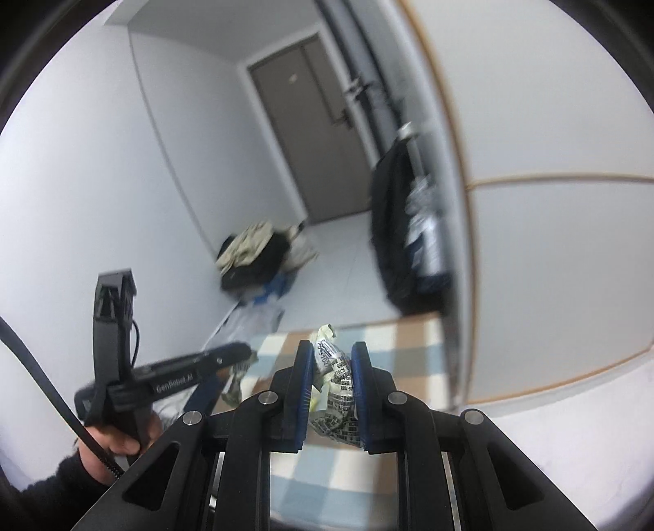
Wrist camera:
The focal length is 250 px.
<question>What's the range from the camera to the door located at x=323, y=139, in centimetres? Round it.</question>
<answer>Depth: 223 centimetres.</answer>
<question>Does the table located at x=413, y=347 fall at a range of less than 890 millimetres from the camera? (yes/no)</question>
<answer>yes</answer>
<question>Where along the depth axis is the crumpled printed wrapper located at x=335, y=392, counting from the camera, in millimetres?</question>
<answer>Close to 105 millimetres.</answer>
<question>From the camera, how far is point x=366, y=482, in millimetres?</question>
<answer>Estimated at 258 millimetres.</answer>
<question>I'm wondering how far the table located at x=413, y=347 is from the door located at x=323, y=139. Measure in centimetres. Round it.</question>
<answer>About 239 centimetres, straight-line.</answer>
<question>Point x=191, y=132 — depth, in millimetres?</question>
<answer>1309 millimetres, roughly.</answer>
